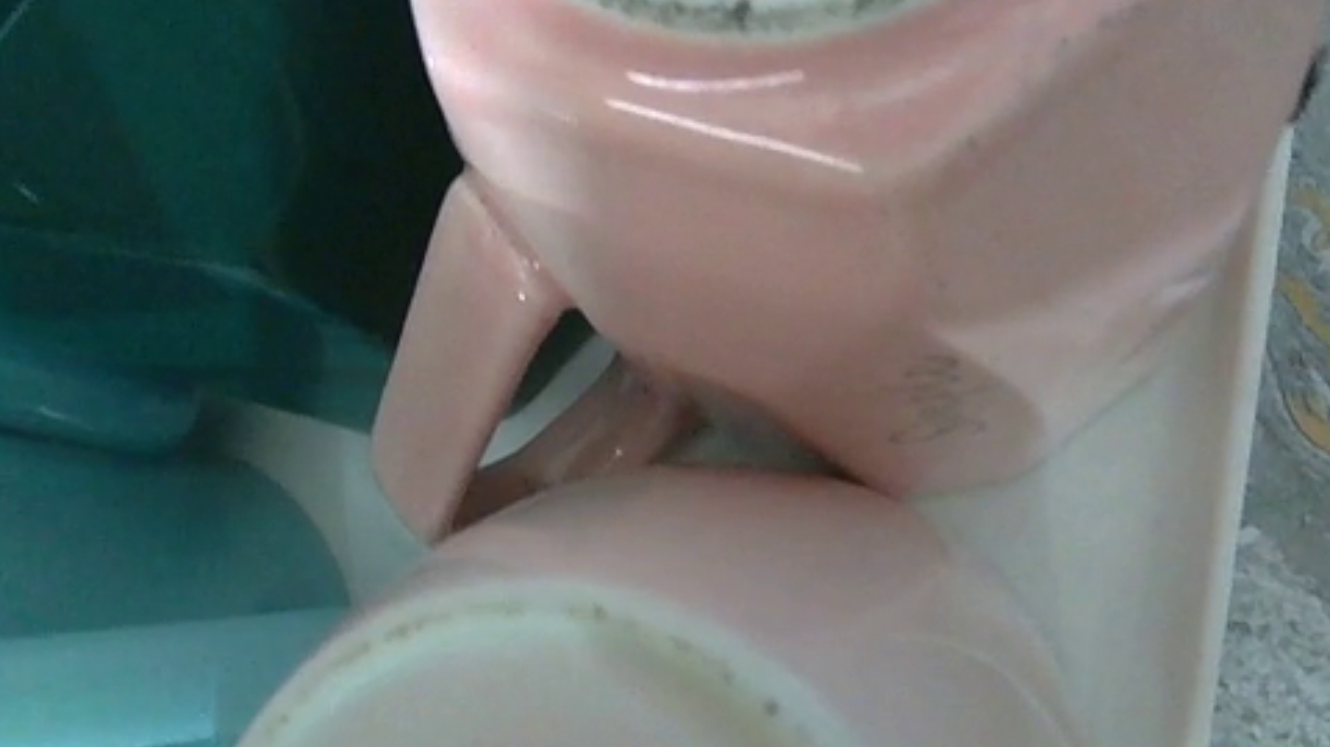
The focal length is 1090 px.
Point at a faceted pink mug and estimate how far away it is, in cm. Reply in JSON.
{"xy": [878, 73], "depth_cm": 6.1}
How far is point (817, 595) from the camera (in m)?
0.078
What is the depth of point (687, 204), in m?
0.070
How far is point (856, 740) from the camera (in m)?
0.065
